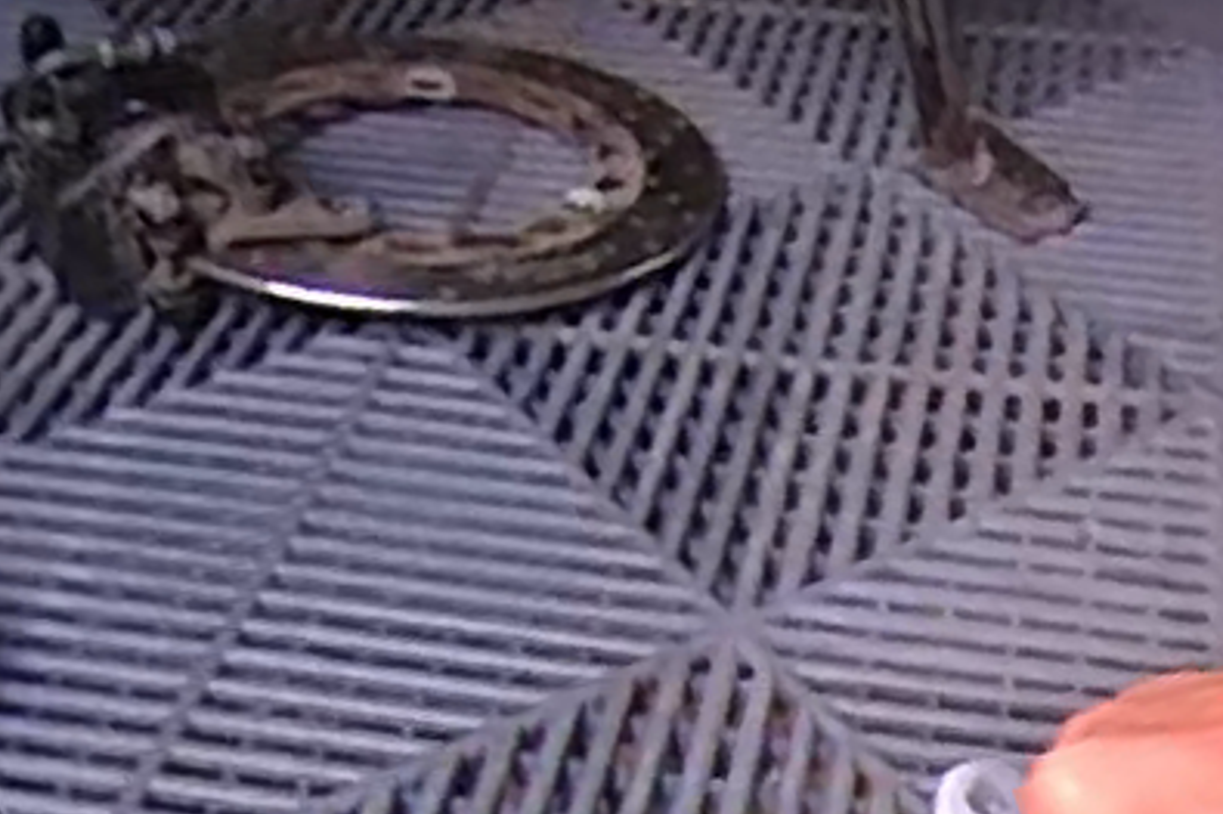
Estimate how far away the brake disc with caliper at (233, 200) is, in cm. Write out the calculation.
Edge pixels: (6, 155), (729, 196)
Actual span ≈ 26.8 cm
Apparent span = √((729 − 6)² + (196 − 155)²) = 724 px
Focal length ≈ 1970 px
Distance = focal length × actual span / apparent span = 1970 × 26.8 / 724 = 72.9 cm
